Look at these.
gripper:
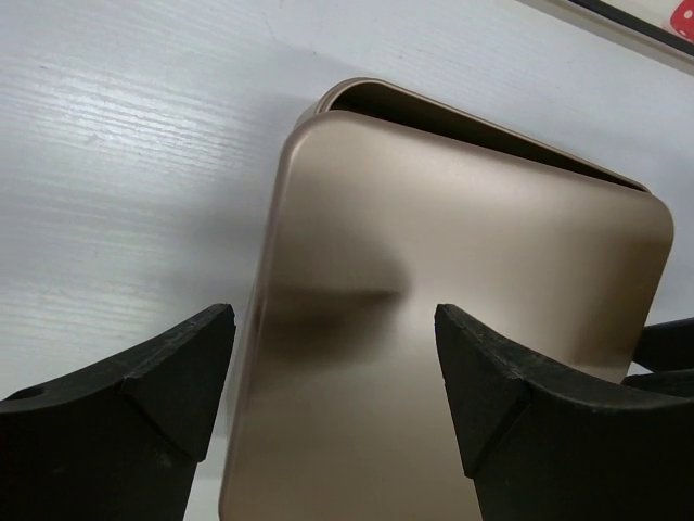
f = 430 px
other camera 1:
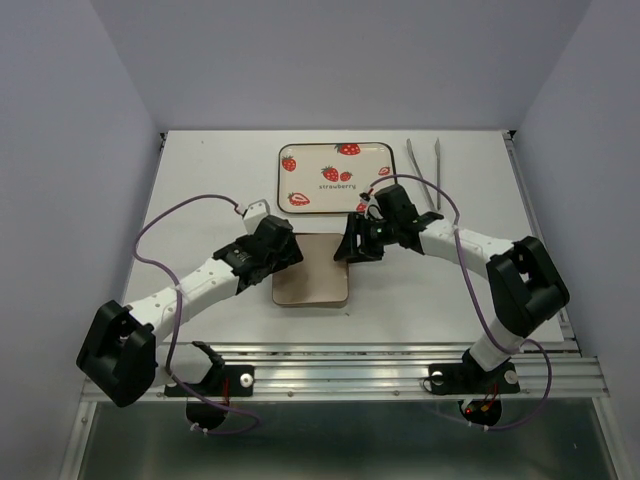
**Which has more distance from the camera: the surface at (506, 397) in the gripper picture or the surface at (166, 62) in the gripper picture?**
the surface at (166, 62) in the gripper picture

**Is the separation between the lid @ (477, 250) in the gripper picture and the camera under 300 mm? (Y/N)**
Y

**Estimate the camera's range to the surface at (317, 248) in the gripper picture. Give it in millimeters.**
149 mm

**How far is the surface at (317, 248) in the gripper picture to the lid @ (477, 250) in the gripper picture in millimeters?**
65 mm

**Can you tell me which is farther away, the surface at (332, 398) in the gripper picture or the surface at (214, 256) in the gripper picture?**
the surface at (214, 256) in the gripper picture

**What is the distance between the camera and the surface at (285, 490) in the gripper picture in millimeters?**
171 mm

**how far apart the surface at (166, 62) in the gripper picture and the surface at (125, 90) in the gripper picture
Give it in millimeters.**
22 mm

